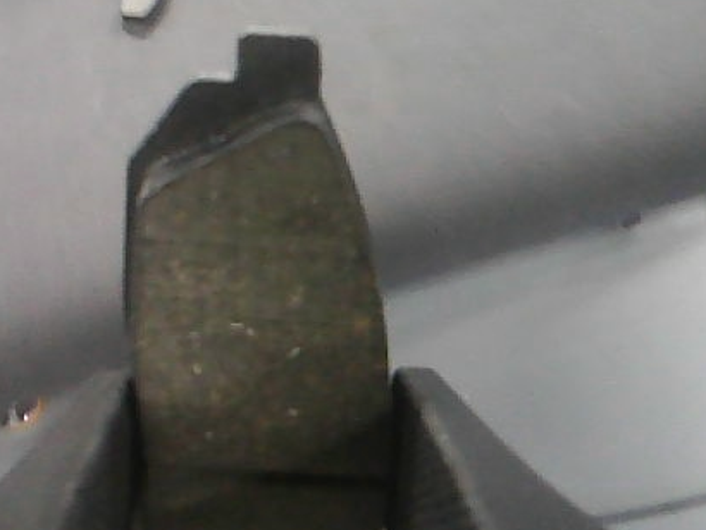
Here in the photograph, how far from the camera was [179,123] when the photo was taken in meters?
0.204

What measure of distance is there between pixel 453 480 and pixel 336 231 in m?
0.040

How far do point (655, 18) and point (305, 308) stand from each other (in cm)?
52.8

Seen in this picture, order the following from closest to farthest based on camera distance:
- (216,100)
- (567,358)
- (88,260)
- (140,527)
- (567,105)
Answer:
(140,527)
(216,100)
(88,260)
(567,105)
(567,358)

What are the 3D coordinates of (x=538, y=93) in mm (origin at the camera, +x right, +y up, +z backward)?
(115, 107, -542)

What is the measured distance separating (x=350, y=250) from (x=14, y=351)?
402mm

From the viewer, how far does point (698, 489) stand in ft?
3.982

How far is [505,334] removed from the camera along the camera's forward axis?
4.720ft

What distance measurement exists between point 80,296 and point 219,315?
38.0cm

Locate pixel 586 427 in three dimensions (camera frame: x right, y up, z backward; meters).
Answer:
(0.335, -0.235, -1.300)

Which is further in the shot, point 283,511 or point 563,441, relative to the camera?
point 563,441

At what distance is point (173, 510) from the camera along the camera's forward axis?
0.127m

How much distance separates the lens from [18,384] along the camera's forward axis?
473 mm

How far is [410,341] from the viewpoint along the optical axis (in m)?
1.458

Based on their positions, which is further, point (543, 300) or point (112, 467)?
point (543, 300)

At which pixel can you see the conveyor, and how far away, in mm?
[510,31], 587 mm

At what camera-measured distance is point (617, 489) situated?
122.8 cm

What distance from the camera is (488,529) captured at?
0.271 feet
